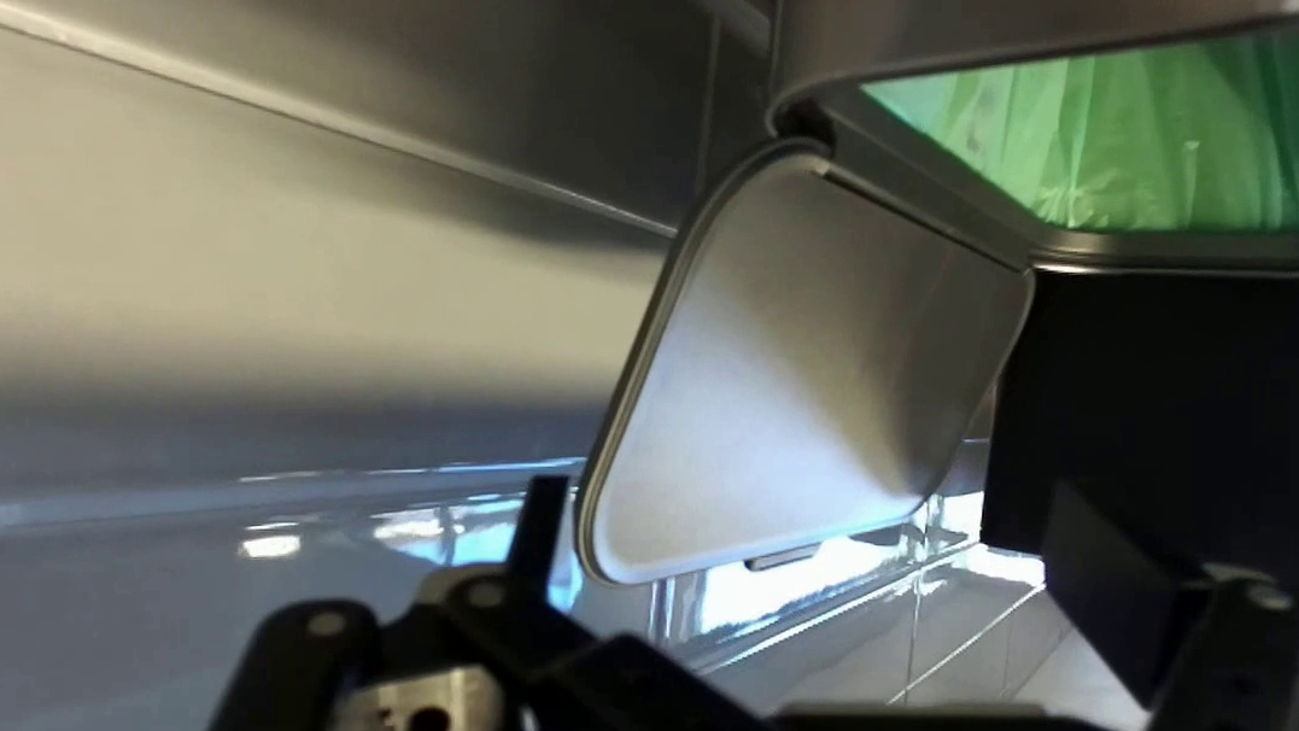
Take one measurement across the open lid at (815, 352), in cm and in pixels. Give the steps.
Physical size ~ 11.1 cm
Opposite edges: (694, 570), (893, 213)
Apparent size = sqrt((893 - 694)**2 + (570 - 213)**2) = 409 px
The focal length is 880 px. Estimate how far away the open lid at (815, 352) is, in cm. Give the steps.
Distance = focal length * physical size / apparent size = 880 * 11.1 / 409 = 23.9 cm
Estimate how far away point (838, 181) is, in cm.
20.9
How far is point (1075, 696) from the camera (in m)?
1.19
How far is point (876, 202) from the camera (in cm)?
22.8
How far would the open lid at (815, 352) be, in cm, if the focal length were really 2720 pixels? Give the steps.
Distance = focal length * physical size / apparent size = 2720 * 11.1 / 409 = 73.8 cm
